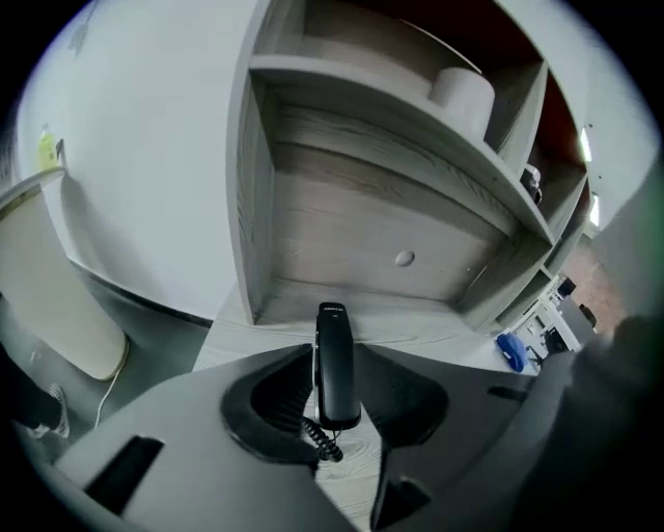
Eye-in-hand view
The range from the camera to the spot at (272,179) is 22.0 cm.
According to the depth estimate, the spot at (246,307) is 22.1 cm from the camera.
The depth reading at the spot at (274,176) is 22.7 cm.
